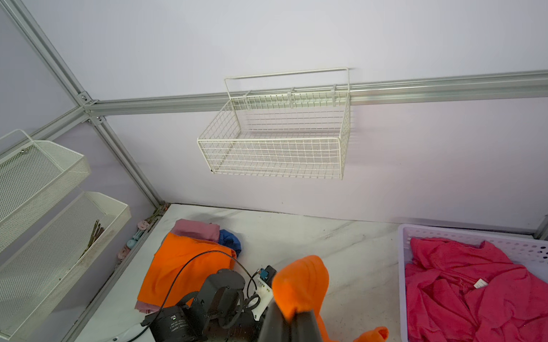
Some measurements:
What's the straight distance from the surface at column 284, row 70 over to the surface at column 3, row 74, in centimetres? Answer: about 64.5 cm
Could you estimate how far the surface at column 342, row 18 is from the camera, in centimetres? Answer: about 41.1 cm
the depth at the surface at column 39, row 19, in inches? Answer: about 24.4 in
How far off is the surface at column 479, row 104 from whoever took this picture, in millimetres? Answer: about 420 mm
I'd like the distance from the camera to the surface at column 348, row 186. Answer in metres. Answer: about 0.636 m
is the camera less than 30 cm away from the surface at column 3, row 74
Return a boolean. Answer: false
